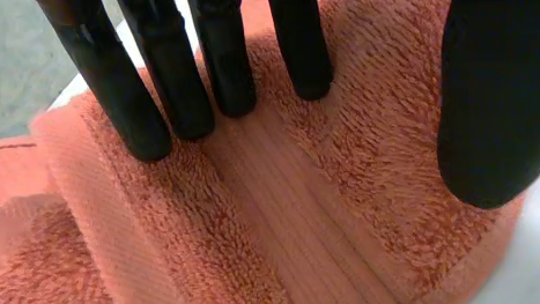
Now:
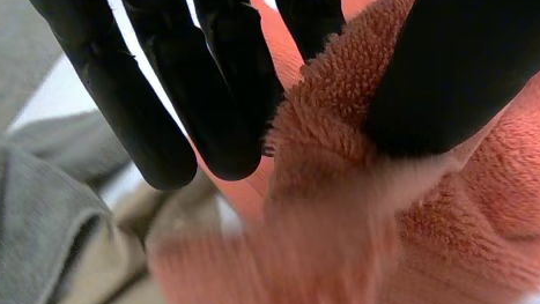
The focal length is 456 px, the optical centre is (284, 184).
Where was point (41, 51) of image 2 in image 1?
[60, 60]
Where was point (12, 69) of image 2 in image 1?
[26, 79]
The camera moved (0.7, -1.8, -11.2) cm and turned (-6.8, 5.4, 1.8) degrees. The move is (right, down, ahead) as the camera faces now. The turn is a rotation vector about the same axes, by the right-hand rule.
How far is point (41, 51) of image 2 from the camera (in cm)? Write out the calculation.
Match in image 1: (60, 60)
Lens distortion: small
Corrected for the turn = (60, 60) rotated by (6.8, -5.4, -1.8) degrees = (-12, 0)
Parallax in x = -12 − 41 = -53 px
Pixels from centre = -12 − 284 = -296 px
Depth = (focal length × move right − pixels from centre × move ahead) ÷ parallax = (456 × 0.7 − (-296) × (-11.2)) ÷ (-53) = (319.2 − 3315.2) ÷ (-53) = -2996 ÷ (-53) = 56.5 cm
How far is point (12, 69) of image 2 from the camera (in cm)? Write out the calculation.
Match in image 1: (26, 79)
Lens distortion: small
Corrected for the turn = (26, 79) rotated by (6.8, -5.4, -1.8) degrees = (-49, 21)
Parallax in x = -49 − 12 = -61 px
Pixels from centre = -49 − 284 = -333 px
Depth = (focal length × move right − pixels from centre × move ahead) ÷ parallax = (456 × 0.7 − (-333) × (-11.2)) ÷ (-61) = (319.2 − 3729.6) ÷ (-61) = -3410.4 ÷ (-61) = 55.9 cm
